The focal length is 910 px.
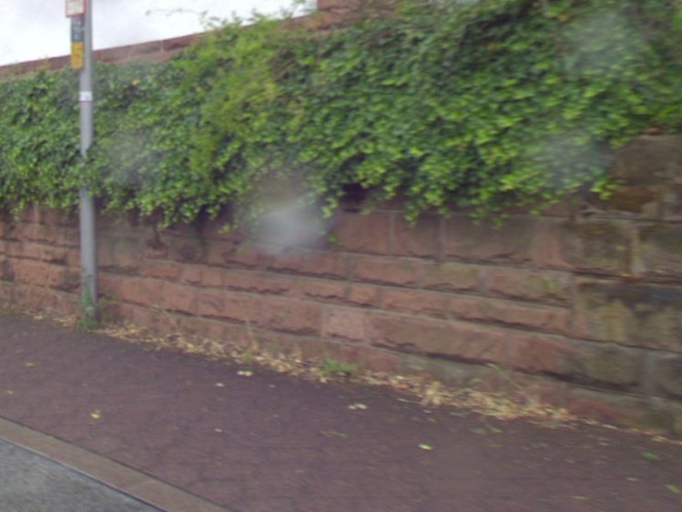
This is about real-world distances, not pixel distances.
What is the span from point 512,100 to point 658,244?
1.01 metres

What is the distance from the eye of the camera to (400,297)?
5.51 metres

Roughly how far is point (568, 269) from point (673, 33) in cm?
139

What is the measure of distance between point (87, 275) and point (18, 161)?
132cm

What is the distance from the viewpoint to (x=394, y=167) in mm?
5328

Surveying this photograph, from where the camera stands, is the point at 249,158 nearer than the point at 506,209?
No

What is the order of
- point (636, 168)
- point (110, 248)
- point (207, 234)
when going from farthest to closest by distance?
point (110, 248) → point (207, 234) → point (636, 168)

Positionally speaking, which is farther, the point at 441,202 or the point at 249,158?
the point at 249,158

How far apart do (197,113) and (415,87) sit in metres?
1.72

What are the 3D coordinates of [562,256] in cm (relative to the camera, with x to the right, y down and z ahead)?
(108, -2, 501)

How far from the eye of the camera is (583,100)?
16.2 feet

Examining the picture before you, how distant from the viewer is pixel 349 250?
5762 mm

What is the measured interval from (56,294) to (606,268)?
4500mm

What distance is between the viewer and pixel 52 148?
746 cm

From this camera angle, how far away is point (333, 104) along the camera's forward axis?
5598 millimetres

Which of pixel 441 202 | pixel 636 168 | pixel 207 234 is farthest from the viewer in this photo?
pixel 207 234

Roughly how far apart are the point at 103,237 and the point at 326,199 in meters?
2.21

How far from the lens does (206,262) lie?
6455 millimetres

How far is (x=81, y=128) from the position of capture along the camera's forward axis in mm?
7439

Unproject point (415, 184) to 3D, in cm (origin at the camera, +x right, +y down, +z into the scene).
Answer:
(40, -39, 525)

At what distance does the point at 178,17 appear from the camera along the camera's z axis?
9.22m

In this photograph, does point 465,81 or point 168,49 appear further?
point 168,49

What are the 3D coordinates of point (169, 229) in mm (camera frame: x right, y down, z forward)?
(-1168, -164, 6261)
